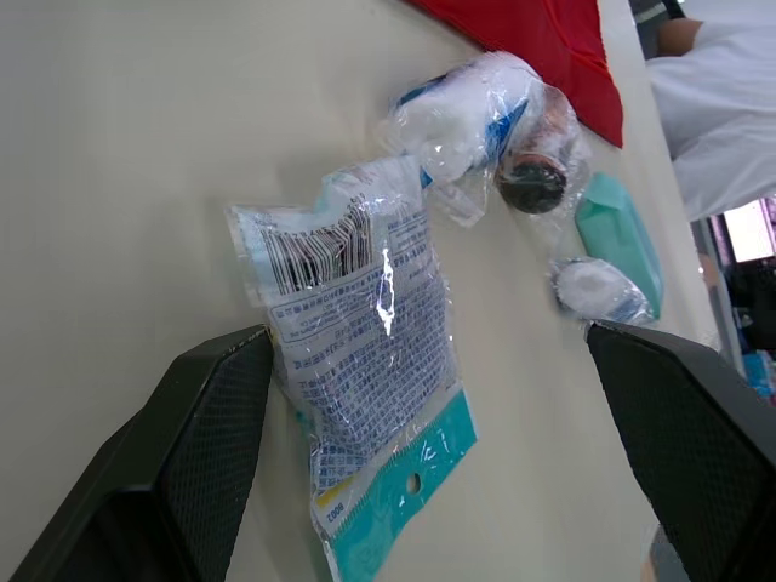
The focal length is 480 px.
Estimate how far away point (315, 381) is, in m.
0.095
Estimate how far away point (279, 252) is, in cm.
9.1
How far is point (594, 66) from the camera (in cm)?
34.6
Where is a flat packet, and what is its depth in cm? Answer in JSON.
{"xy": [352, 364], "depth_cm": 10.3}
